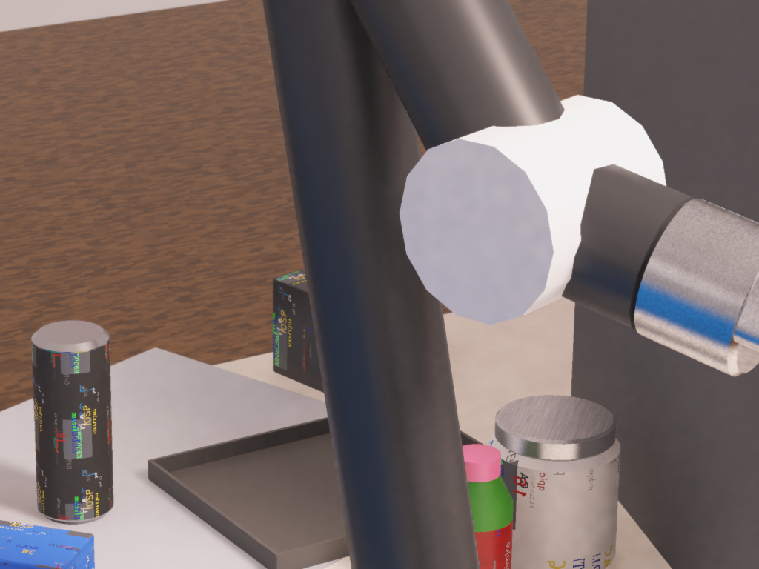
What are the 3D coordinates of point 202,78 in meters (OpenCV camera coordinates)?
(-0.431, -0.504, 6.273)

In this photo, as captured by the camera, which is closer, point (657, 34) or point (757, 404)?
point (757, 404)

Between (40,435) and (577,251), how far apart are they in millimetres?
688

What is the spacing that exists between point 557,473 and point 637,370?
131 mm

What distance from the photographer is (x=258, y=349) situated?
15.072 feet

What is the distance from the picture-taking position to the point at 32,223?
5.230 m

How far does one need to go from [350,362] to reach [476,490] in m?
0.342

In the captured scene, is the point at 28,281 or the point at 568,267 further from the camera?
the point at 28,281

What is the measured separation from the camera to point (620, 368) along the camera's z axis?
179.9 centimetres

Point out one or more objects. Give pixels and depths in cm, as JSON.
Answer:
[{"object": "jar", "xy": [559, 481], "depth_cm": 167.0}]

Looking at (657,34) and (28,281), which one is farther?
(28,281)

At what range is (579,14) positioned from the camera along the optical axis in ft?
22.691

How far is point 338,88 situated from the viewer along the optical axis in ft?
4.164

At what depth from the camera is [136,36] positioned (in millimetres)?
6637

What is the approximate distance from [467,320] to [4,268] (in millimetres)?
2928

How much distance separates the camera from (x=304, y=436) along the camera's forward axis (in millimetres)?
1911

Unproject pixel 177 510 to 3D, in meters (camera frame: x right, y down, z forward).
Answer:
(-0.141, 0.159, 1.800)

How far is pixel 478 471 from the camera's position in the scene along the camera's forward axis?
5.321 feet
